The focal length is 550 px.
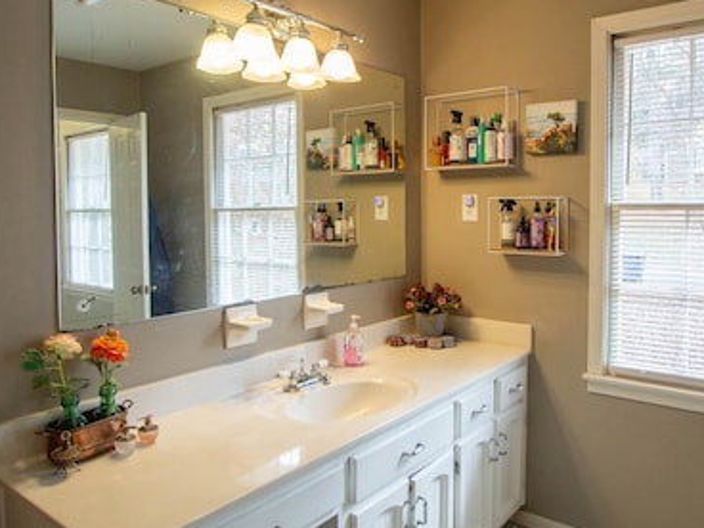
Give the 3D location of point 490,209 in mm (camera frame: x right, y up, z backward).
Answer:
(632, 249, -2442)

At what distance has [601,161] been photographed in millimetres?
2129

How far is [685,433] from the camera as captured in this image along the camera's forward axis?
2.05 meters

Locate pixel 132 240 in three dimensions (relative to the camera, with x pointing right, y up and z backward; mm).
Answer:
(-627, 73, -1631)

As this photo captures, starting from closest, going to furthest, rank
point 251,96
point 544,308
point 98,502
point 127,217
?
point 98,502 < point 127,217 < point 251,96 < point 544,308

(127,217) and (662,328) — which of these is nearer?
(127,217)

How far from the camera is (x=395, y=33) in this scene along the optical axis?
2.45 meters

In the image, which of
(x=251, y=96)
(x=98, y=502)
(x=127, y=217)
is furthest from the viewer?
(x=251, y=96)

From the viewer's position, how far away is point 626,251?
2.15 meters

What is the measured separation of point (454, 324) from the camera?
2626mm

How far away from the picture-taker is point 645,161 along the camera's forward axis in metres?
2.07

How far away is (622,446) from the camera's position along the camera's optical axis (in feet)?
7.24

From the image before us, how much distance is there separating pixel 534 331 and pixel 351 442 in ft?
4.06

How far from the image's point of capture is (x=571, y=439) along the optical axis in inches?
92.0

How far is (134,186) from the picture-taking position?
1.64 meters

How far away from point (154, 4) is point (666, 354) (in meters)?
2.17

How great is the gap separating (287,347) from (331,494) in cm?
68

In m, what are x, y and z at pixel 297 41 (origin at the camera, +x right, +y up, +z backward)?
(-0.18, 0.77, -1.86)

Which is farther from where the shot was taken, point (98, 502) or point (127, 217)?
point (127, 217)

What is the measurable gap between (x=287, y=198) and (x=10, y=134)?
91cm

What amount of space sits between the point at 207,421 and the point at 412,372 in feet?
2.59

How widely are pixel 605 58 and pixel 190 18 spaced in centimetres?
155

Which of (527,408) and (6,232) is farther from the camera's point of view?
(527,408)
